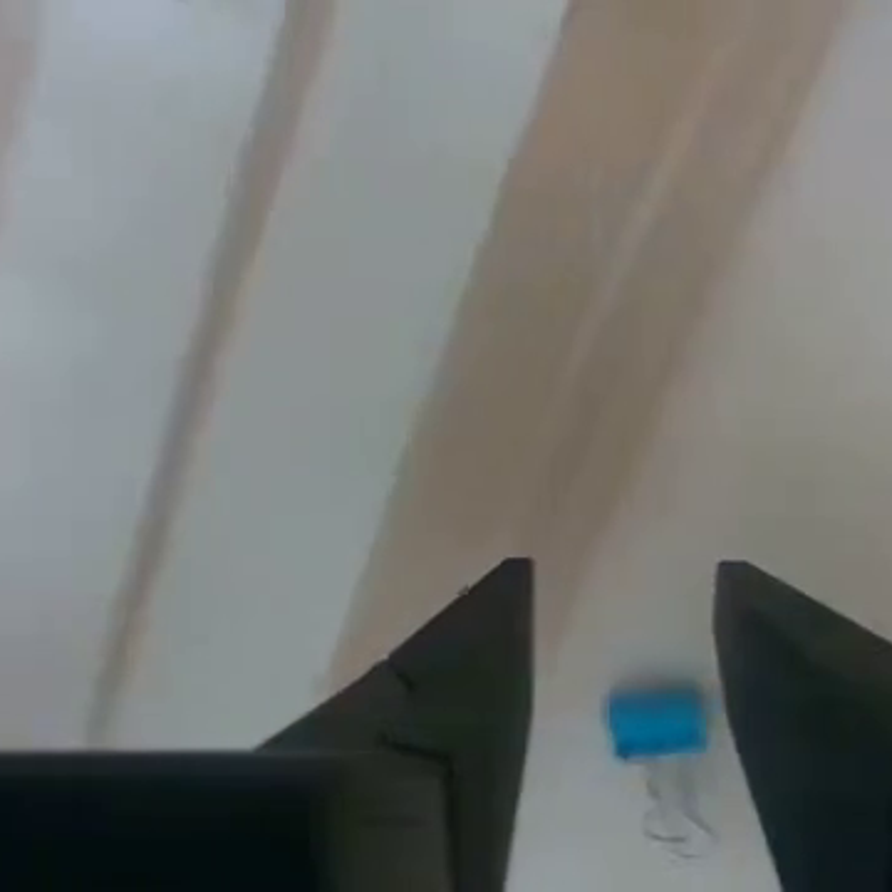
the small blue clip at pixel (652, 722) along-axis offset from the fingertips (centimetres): 1.2
